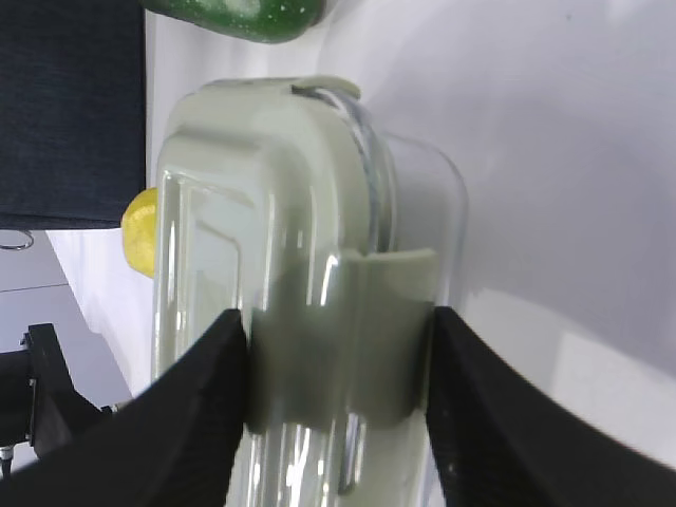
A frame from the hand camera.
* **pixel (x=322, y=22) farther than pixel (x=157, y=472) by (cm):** 14
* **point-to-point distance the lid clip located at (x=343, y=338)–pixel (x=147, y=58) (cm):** 32
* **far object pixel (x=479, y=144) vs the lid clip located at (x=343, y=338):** pixel (x=479, y=144)
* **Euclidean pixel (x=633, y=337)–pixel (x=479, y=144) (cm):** 6
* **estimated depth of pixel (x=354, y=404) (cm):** 10
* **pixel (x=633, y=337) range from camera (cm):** 12
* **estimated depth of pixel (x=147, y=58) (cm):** 35
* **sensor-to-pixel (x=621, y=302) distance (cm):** 12
